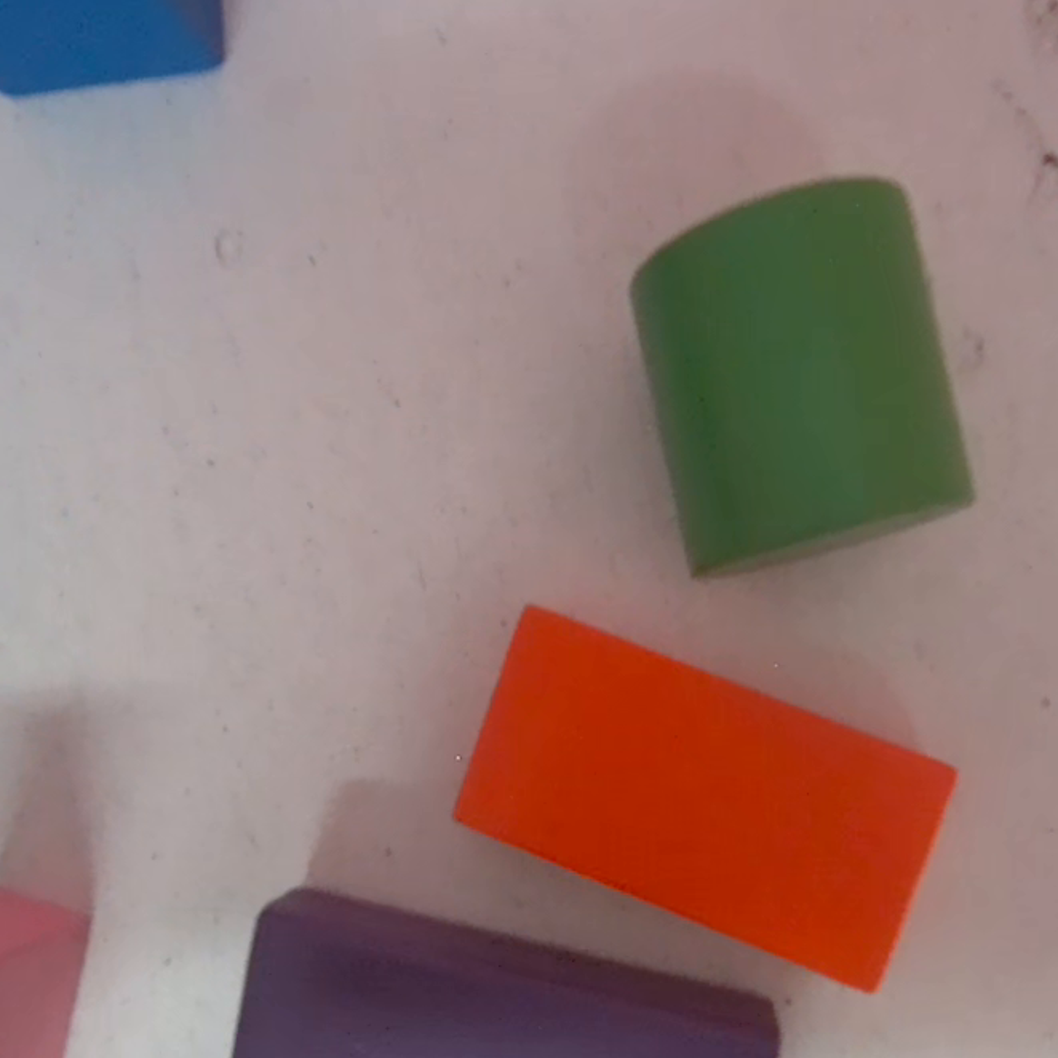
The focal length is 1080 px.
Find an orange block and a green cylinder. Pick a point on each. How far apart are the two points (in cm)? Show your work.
Orange block: at (740, 811), depth ≈ 12.0 cm
Green cylinder: at (783, 306), depth ≈ 10.3 cm
Offset across the image ≈ 4.7 cm
Depth offset = 12.0 - 10.3 = 1.7 cm
Straight-line distance = √(offset across the image² + depth offset²) = √(4.7² + 1.7²) = 5.0 cm
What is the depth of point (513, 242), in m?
0.14
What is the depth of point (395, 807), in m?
0.14
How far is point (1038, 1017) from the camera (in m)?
0.13
